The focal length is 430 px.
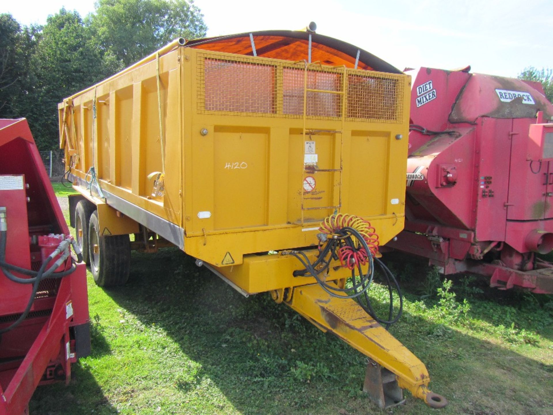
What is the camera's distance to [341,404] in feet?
10.4

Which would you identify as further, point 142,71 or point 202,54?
point 142,71

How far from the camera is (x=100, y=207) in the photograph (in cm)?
507

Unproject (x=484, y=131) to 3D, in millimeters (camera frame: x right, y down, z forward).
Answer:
(2408, -881, 5027)

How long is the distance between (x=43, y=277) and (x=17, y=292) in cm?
24

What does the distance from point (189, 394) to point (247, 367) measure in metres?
0.55

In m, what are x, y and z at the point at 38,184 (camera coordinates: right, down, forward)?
(-1.87, -0.18, 3.40)

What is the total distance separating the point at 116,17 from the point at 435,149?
3893 centimetres

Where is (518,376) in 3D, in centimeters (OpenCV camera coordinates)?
(207, 144, 370)

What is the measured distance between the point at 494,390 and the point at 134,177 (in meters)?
3.58

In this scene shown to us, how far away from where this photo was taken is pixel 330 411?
3.09m

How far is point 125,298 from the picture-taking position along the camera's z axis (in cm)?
529

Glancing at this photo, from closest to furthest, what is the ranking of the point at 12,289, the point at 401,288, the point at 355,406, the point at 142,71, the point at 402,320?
1. the point at 12,289
2. the point at 355,406
3. the point at 142,71
4. the point at 402,320
5. the point at 401,288

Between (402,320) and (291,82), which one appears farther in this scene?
(402,320)

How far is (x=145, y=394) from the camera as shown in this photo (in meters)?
3.26

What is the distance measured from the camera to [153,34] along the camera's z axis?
1510 inches

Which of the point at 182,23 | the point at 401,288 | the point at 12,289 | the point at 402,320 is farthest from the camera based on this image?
the point at 182,23

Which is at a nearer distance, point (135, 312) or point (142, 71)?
point (142, 71)

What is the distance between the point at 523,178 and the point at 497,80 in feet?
4.55

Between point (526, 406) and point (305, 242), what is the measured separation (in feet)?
6.78

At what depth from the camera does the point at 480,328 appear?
179 inches

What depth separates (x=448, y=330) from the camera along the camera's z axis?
442cm

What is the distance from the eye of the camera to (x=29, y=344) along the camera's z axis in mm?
2982
